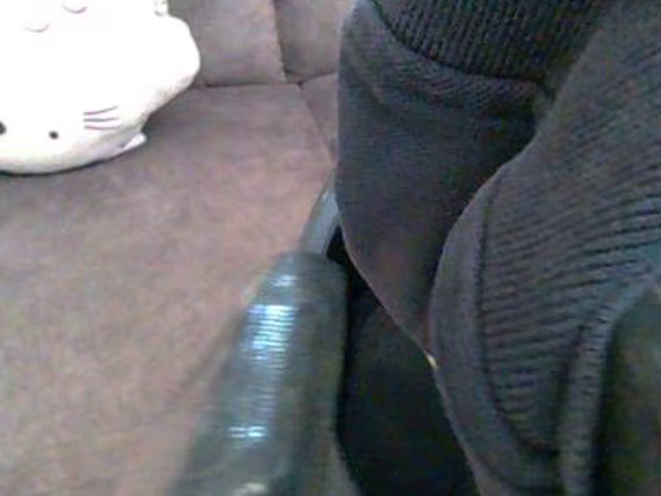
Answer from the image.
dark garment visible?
yes
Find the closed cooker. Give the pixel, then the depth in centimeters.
I can't find the closed cooker in this picture.
